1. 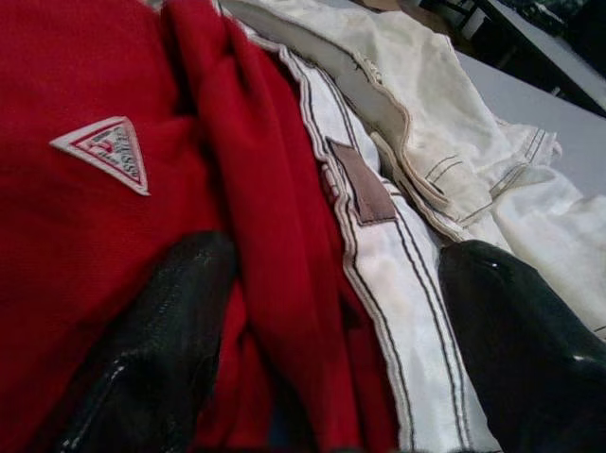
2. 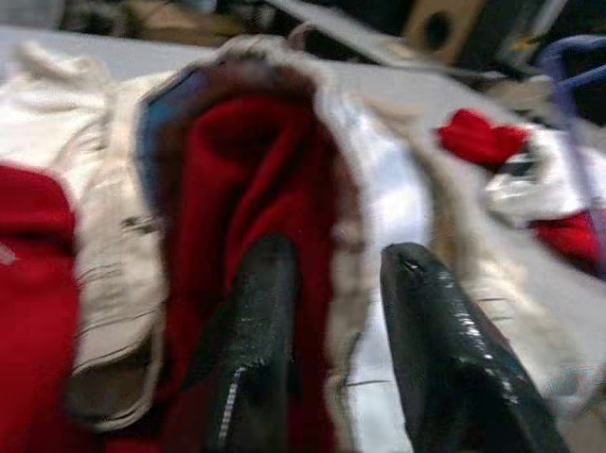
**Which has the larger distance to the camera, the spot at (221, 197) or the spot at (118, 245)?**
The spot at (118, 245)

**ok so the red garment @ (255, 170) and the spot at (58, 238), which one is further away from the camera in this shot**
The spot at (58, 238)

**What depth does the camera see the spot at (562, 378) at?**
281 mm

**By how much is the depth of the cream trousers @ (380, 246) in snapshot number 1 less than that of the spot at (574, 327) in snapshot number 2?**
206 mm

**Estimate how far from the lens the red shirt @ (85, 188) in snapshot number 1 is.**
82 mm

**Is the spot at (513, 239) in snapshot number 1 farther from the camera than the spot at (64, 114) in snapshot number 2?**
No

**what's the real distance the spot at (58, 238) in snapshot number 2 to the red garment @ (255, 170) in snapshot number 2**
119 mm

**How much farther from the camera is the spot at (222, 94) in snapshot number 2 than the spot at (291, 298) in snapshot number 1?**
21 mm

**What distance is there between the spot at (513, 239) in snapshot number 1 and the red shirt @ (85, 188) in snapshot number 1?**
232 mm

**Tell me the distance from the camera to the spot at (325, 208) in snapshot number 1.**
125 mm

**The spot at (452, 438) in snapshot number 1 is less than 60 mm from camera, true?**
No

